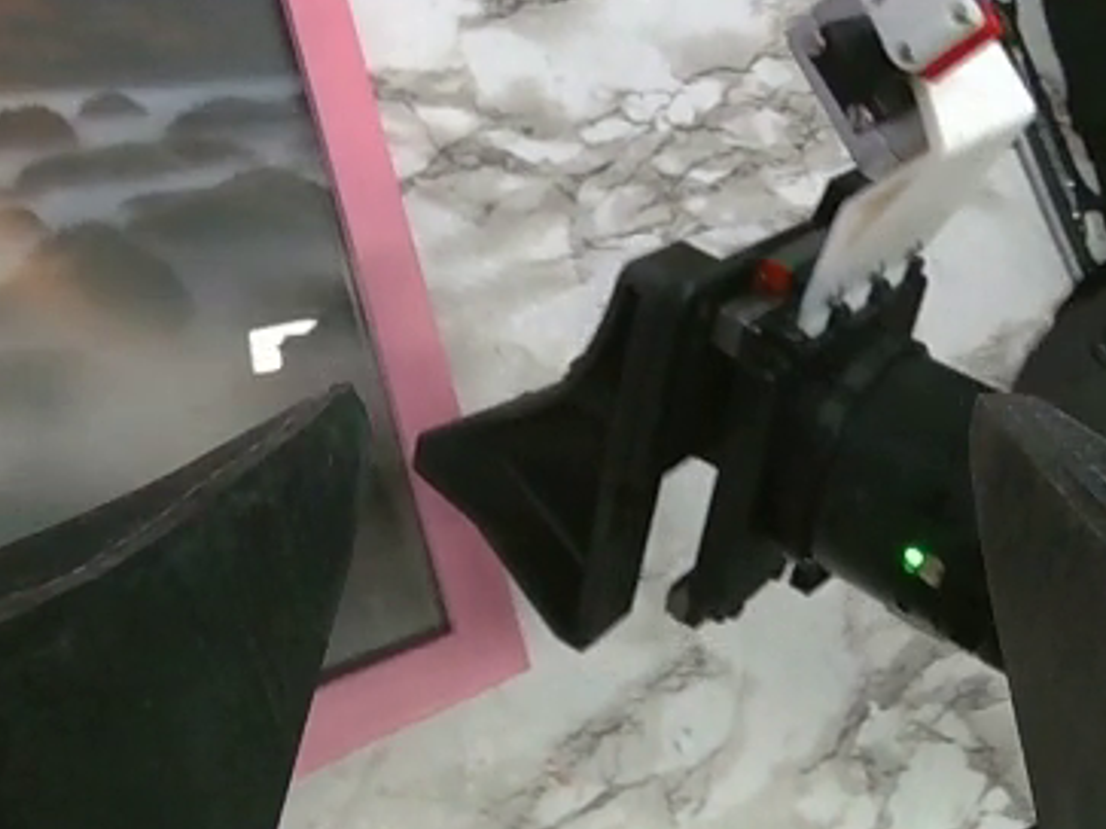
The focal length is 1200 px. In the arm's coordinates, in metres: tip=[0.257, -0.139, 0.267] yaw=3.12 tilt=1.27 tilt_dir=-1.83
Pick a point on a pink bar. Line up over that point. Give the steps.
Pink bar: pixel (370, 702)
Spot straight below the gripper: (174, 554)
Error right in the picture ≈ 0.057 m
Error up in the picture ≈ -0.041 m
Picture right, in the arm's axes = (cos(yaw), sin(yaw)) = (cos(3.12), sin(3.12)) = (-1.000, 0.022)
Picture up, in the arm's axes = (-sin(yaw), cos(yaw)) = (-0.022, -1.000)
Move = error right × picture right + error up × picture up = 0.057 × (-1.000, 0.022) + (-0.041) × (-0.022, -1.000) = (-0.056, 0.042) m
New position = tip + move = (0.257, -0.139) + (-0.056, 0.042) = (0.201, -0.097) m
Distance to move = √((-0.056)² + 0.042²) = 0.070 m
Already lined up (within 0.02 m)? 0.070 ≥ 0.02, so no
